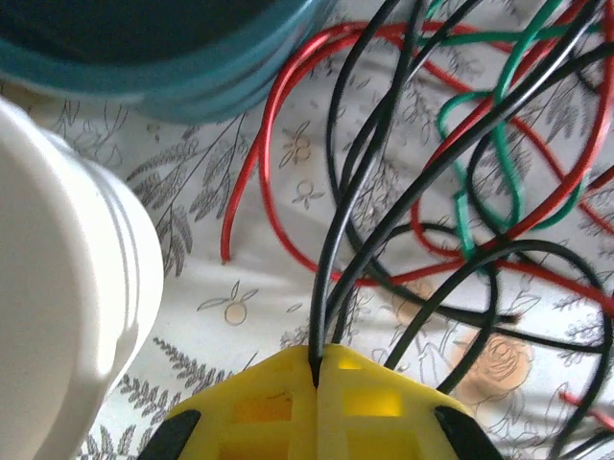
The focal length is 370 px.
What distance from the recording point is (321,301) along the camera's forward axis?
0.083 meters

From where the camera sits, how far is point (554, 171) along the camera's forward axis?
13.8cm

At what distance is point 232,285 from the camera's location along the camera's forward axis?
0.135m

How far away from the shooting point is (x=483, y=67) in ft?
0.456

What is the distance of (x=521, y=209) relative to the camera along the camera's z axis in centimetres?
13.8

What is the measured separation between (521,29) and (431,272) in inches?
3.86

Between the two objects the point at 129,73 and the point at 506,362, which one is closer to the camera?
the point at 129,73

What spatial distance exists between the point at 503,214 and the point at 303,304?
8.2 cm

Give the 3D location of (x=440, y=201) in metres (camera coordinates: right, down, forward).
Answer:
(0.048, -0.011, 0.138)

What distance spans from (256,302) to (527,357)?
0.104m

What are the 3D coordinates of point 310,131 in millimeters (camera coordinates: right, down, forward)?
(0, -36, 137)

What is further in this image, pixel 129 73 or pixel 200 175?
pixel 200 175

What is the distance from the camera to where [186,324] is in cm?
13.5

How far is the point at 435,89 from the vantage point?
0.453ft

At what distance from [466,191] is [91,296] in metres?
0.123

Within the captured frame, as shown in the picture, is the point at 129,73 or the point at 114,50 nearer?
the point at 129,73

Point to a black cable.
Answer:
(324, 278)

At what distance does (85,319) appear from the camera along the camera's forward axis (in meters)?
0.065
